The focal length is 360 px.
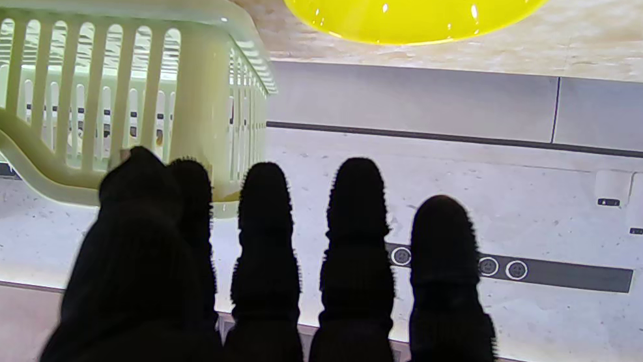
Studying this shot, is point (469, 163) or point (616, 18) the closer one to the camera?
point (616, 18)

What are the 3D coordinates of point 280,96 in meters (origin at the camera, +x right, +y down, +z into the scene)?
(-0.064, -0.127, 0.545)

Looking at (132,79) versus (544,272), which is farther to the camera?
(544,272)

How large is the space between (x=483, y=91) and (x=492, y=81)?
0.055ft

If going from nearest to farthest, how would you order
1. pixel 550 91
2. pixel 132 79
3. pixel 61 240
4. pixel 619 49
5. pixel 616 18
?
pixel 132 79, pixel 616 18, pixel 619 49, pixel 550 91, pixel 61 240

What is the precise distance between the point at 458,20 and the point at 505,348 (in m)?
0.51

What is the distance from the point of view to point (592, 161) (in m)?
0.53

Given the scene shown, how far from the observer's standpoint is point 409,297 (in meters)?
0.56

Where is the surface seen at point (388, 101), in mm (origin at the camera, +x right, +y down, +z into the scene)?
(94, -113, 534)

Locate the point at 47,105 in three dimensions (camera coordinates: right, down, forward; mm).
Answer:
(-192, -53, 235)

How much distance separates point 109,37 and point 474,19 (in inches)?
9.42

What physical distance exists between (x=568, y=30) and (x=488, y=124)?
0.19 meters

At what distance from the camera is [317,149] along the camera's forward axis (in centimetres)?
54.8

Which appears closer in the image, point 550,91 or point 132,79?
point 132,79

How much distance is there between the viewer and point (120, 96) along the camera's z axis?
0.23 meters

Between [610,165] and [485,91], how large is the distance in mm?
199

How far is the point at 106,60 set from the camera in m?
0.23

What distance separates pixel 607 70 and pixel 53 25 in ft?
1.79

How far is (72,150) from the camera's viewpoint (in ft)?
0.77

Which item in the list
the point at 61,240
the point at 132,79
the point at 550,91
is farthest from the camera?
the point at 61,240

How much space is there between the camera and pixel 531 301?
1.783ft

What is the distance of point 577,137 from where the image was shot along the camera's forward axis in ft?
1.73

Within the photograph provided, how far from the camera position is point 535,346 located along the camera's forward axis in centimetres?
54.8
